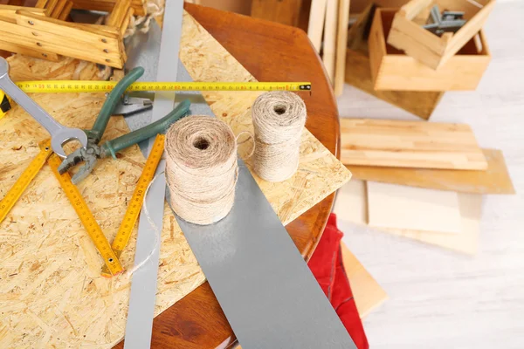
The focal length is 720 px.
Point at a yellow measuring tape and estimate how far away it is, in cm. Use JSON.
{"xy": [155, 85], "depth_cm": 100.8}
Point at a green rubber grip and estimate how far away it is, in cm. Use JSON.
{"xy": [146, 131], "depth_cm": 95.4}
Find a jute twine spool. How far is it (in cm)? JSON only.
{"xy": [201, 168], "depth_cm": 81.5}
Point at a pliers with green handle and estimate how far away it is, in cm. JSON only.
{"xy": [121, 140], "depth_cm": 94.6}
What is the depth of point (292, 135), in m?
0.877
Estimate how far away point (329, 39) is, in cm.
145.4
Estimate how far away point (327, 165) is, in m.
0.979
